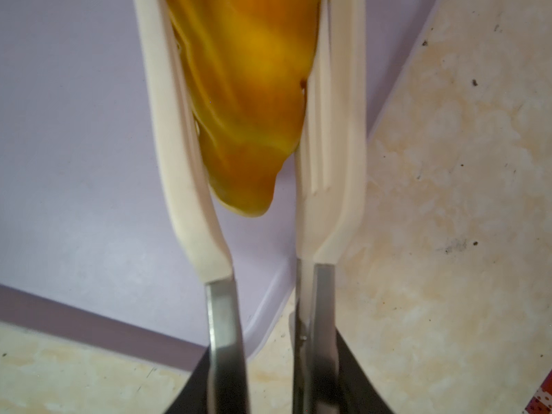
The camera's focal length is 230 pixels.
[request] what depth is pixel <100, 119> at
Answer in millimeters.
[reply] ~108 mm
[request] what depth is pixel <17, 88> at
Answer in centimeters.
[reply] ~9.9 cm
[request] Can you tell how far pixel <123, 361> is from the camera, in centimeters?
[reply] ~14.1 cm
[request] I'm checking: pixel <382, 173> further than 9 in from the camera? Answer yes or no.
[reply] no
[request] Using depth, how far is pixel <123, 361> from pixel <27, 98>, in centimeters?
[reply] ~14.0 cm
